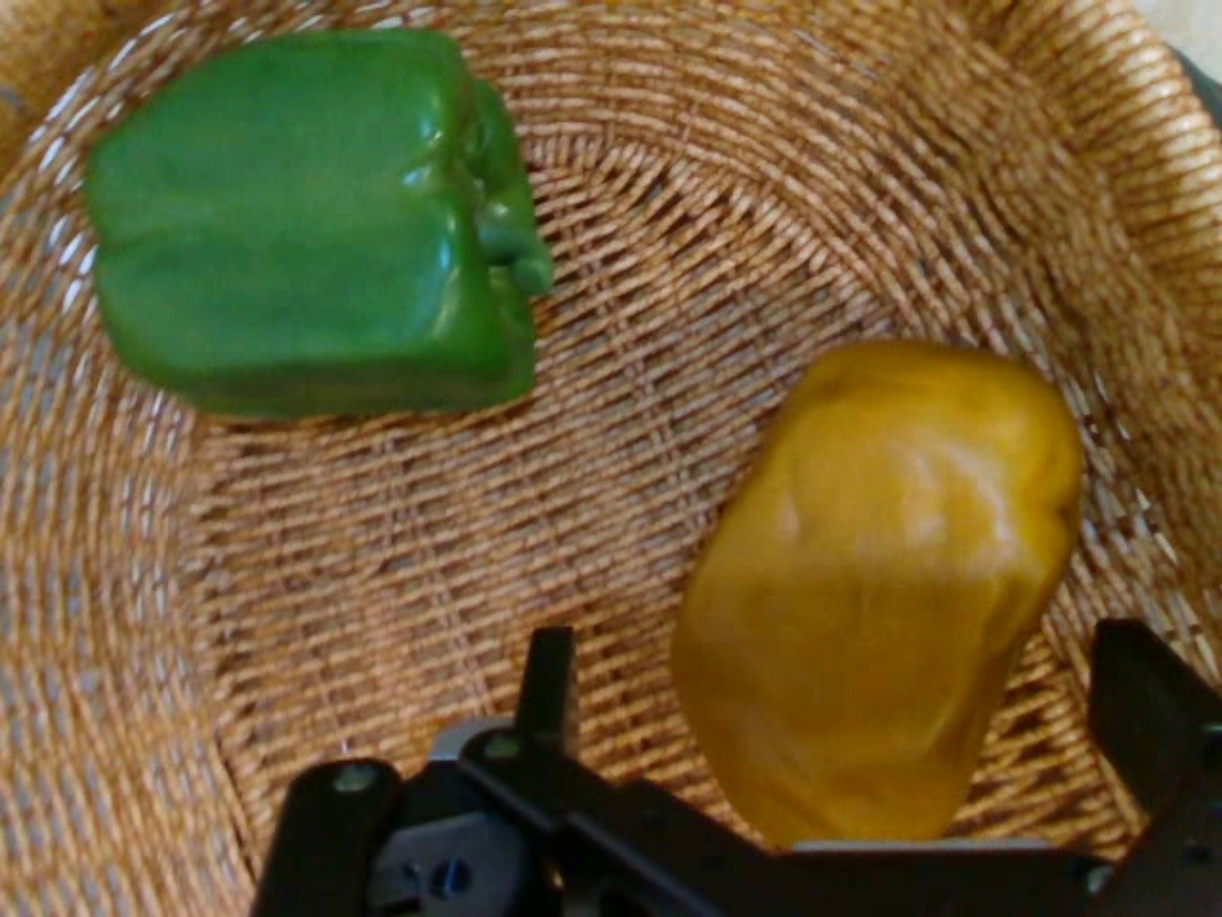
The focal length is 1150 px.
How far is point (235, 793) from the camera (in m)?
0.259
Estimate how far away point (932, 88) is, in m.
0.207
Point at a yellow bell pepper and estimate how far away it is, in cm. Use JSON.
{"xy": [877, 572], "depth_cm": 18.5}
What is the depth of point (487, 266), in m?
0.209
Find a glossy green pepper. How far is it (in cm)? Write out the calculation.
Position in the image: (304, 220)
Opposite edges: (96, 235), (533, 215)
Span in pixels = √((533 − 96)² + (235 − 215)²) = 437 px
Actual span ≈ 8.1 cm
Depth = focal length × actual span / span in pixels = 1150 × 8.1 / 437 = 21.3 cm
